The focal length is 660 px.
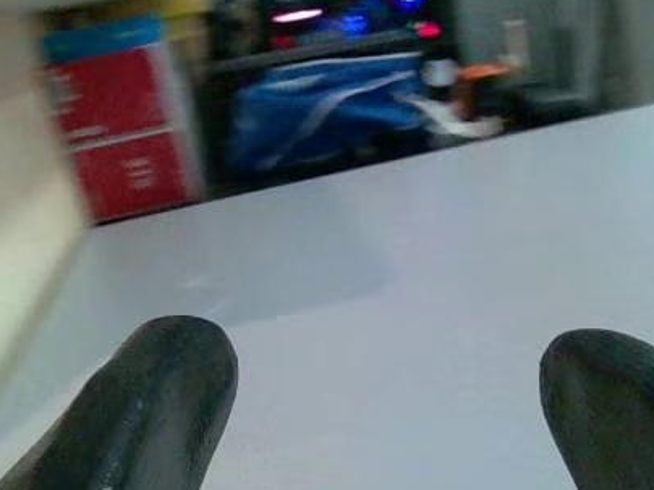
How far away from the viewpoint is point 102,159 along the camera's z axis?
934 mm

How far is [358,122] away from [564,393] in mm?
904

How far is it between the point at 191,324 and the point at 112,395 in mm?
23

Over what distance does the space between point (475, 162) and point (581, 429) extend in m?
0.801

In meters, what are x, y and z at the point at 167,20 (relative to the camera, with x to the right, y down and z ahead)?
(-0.247, -0.348, 1.051)

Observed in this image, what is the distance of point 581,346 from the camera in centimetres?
9.4

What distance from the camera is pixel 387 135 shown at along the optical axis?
0.999 meters

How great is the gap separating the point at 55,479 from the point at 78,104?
928 mm

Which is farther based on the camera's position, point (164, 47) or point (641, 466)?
point (164, 47)

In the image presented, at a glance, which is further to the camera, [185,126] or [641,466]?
[185,126]

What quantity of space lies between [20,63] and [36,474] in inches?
34.82

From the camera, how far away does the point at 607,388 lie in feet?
0.274

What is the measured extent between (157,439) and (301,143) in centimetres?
94.9

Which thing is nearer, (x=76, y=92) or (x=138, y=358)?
(x=138, y=358)

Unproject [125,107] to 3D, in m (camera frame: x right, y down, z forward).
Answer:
(-0.276, -0.187, 0.921)

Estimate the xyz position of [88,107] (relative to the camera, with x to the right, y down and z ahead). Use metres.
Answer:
(-0.324, -0.186, 0.913)

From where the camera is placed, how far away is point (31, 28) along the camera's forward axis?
2.940 feet

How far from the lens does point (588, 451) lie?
0.089m

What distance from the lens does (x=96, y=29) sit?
902 millimetres

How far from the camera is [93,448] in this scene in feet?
0.212

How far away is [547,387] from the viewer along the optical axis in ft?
0.346
